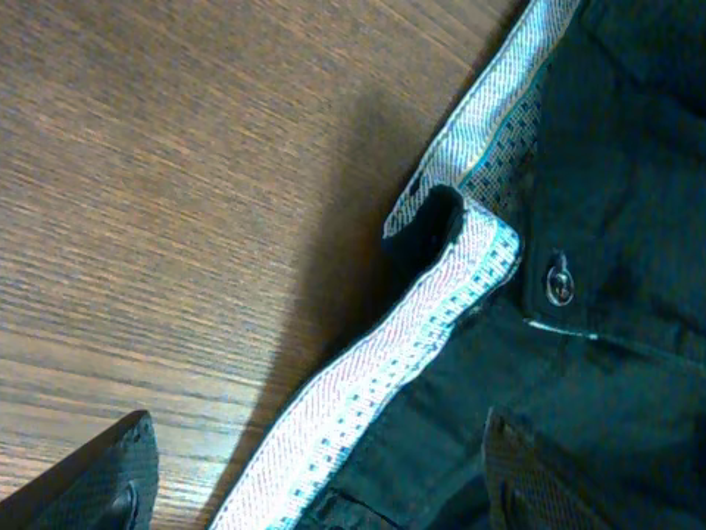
[request] am i right that the spot at (28, 105) is further from camera than the spot at (327, 37)
(yes/no)
[reply] no
[request] Could you work out the distance between the spot at (327, 37) and the spot at (28, 105) in inches? Round it. Reply in plain English.
[reply] The spot at (327, 37) and the spot at (28, 105) are 4 inches apart.
[request] Estimate how far from the lens the spot at (461, 134) is. [inches] Round it. Reply in plain English.
[reply] The scene depth at the spot at (461, 134) is 7 inches.
[request] Depth check: which is nearer the camera, the spot at (152, 224) or the spot at (425, 115)? Reply in plain English.
[reply] Of the spot at (152, 224) and the spot at (425, 115), the shallower in depth is the spot at (152, 224).
[request] Give me the direct distance from the spot at (416, 507) to the spot at (425, 115). [inches] Round it. Reply in plain English.
[reply] The 3D distance between the spot at (416, 507) and the spot at (425, 115) comes to 6 inches.
[request] Range to the spot at (631, 143) in inches? Round it. Reply in plain English.
[reply] The depth of the spot at (631, 143) is 9 inches.
[request] Give me the depth of the spot at (416, 507). [inches] Round it. Reply in plain English.
[reply] From the look of it, the spot at (416, 507) is 8 inches from the camera.
